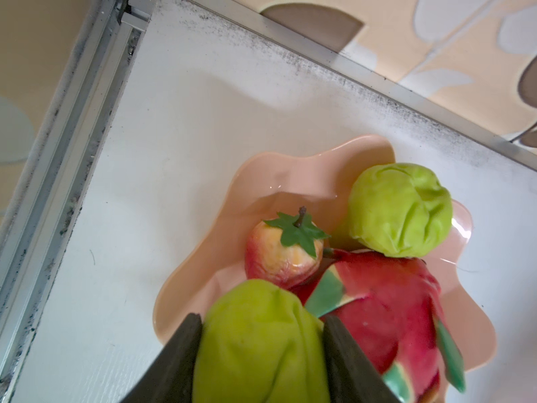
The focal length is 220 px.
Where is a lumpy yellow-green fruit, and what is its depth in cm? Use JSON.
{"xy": [259, 361], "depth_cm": 7.4}
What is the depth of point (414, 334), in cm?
12.3
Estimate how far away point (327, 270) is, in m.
0.15
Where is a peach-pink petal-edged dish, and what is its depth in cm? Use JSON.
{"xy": [277, 182], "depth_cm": 16.0}
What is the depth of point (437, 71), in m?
0.25
